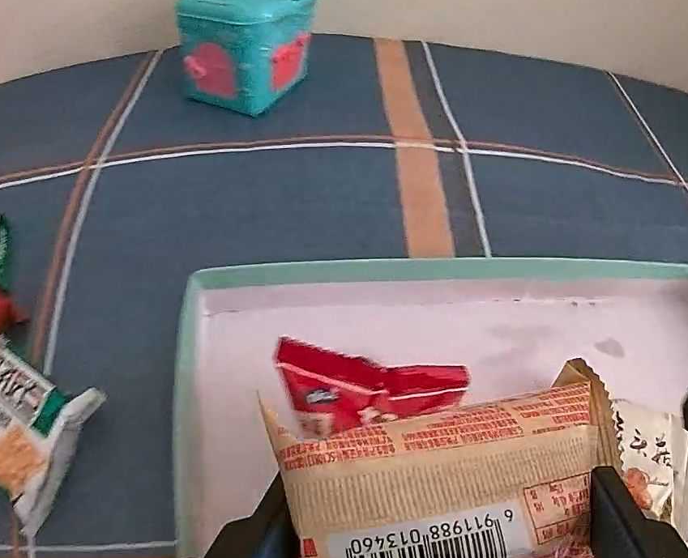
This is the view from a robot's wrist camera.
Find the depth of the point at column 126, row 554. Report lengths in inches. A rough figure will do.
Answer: Measured from the camera, the point at column 126, row 554 is 7 in away.
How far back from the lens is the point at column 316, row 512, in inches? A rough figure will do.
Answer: In this image, the depth of the point at column 316, row 512 is roughly 3 in.
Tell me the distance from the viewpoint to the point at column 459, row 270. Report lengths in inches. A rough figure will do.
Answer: Judging by eye, the point at column 459, row 270 is 9 in from the camera.
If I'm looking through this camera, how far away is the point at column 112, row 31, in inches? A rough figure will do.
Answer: The point at column 112, row 31 appears at a camera distance of 15 in.
